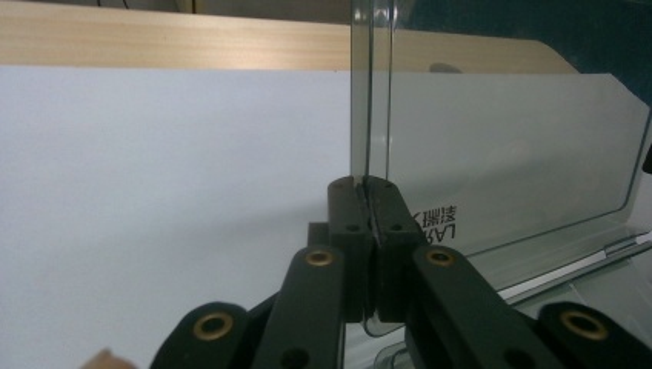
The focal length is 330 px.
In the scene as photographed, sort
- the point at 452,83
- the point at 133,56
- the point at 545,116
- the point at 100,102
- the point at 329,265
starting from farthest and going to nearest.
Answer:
1. the point at 133,56
2. the point at 100,102
3. the point at 545,116
4. the point at 452,83
5. the point at 329,265

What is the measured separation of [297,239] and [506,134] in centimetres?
10.6

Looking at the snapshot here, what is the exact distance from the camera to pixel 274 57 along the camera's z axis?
11.11 inches

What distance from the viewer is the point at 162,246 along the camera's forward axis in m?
0.146

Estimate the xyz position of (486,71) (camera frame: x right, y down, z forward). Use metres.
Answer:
(0.057, -0.040, 0.118)

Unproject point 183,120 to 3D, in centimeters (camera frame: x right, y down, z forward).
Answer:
(-8.1, -3.7, 19.0)

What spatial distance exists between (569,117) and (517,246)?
0.069 metres

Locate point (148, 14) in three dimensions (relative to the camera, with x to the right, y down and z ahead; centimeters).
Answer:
(-14.3, -13.7, 26.7)

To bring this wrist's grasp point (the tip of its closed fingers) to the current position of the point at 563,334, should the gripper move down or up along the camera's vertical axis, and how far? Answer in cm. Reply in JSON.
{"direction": "down", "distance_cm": 1.7}

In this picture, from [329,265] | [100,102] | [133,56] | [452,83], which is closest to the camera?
[329,265]

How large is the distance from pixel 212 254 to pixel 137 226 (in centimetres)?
3.5

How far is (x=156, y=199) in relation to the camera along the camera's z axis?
158 millimetres

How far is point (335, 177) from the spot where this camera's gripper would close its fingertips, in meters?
0.084

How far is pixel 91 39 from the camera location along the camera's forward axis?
9.12 inches

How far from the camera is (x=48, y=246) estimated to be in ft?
0.438

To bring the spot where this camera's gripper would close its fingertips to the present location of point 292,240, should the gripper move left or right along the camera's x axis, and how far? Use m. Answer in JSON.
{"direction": "left", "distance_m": 0.026}

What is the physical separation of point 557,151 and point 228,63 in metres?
0.227

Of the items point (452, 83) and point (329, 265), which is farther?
point (452, 83)

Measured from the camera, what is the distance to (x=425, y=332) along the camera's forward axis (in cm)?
6.8

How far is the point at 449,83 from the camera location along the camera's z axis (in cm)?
11.2

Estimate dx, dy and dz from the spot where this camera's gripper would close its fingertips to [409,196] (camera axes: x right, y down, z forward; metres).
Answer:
(0.023, -0.003, 0.016)

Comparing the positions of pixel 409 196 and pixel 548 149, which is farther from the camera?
pixel 548 149

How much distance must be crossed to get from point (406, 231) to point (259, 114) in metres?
0.154

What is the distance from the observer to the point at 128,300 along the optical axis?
0.131 m

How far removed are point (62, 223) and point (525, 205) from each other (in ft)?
0.710

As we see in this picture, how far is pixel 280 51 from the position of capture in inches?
11.40

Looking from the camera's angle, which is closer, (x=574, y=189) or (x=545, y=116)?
(x=545, y=116)
